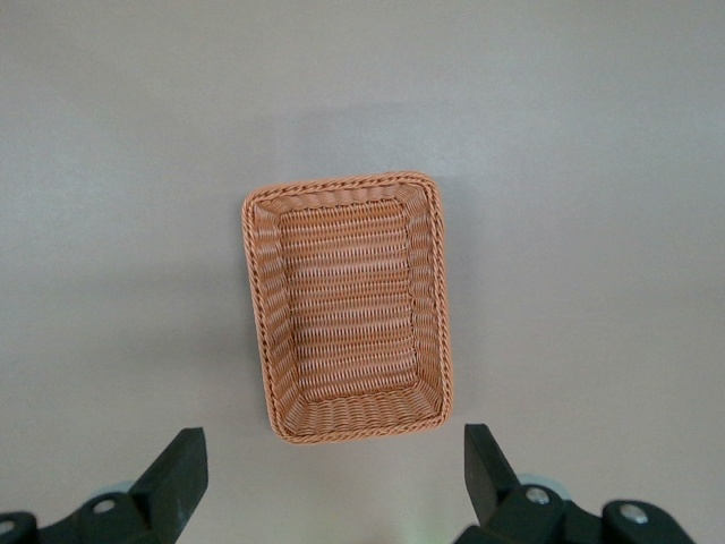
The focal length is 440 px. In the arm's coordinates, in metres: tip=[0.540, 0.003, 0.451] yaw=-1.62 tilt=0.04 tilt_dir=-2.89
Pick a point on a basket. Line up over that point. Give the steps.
Basket: at (346, 263)
Spot straight below the gripper: (350, 268)
Offset right in the picture ≈ -0.006 m
Offset up in the picture ≈ 0.008 m
Picture right, in the arm's axes = (cos(yaw), sin(yaw)) = (cos(-1.62), sin(-1.62)) = (-0.049, -0.999)
Picture up, in the arm's axes = (-sin(yaw), cos(yaw)) = (0.999, -0.049)
Move = offset right × picture right + offset up × picture up = -0.006 × (-0.049, -0.999) + 0.008 × (0.999, -0.049) = (0.008, 0.006) m
Goal = tip + move = (0.540, 0.003) + (0.008, 0.006) = (0.548, 0.009) m
Distance to move = √(0.008² + 0.006²) = 0.010 m
Lined up already (within 0.02 m)? 0.010 < 0.02, so yes
